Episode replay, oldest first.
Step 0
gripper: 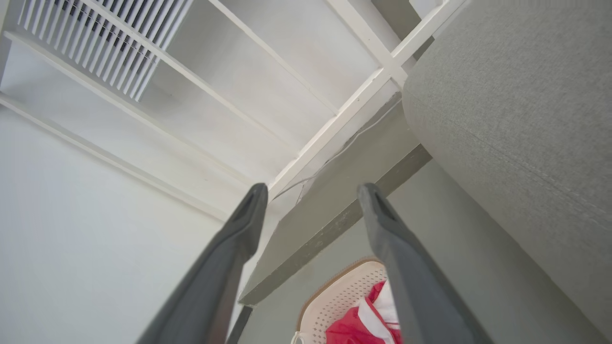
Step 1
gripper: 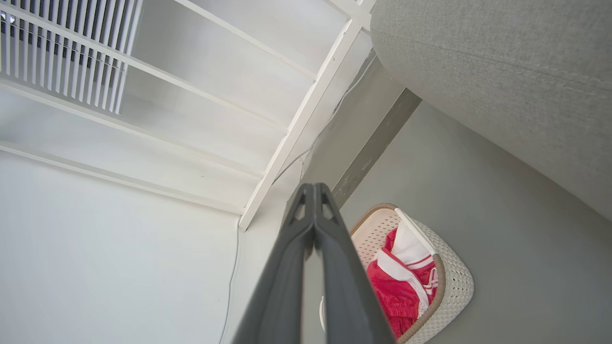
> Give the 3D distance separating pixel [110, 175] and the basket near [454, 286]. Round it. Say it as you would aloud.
Ninety-nine centimetres.
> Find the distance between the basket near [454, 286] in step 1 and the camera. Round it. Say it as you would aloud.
Thirty-four centimetres.
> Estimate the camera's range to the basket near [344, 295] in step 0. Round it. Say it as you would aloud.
Fifty-four centimetres.
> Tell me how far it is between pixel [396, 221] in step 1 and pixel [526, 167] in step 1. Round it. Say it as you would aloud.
Twenty-five centimetres.
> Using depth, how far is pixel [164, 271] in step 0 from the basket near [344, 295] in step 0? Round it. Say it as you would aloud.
Sixty-six centimetres.
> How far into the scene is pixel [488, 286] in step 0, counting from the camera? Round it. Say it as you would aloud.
Forty-one centimetres.
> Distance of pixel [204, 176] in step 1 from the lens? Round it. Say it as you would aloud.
Ninety-four centimetres.
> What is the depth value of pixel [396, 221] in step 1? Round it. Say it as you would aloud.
Fifty-one centimetres.
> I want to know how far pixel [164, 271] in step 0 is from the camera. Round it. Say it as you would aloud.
Eighty-two centimetres.
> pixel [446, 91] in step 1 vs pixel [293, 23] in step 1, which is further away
Pixel [293, 23] in step 1.
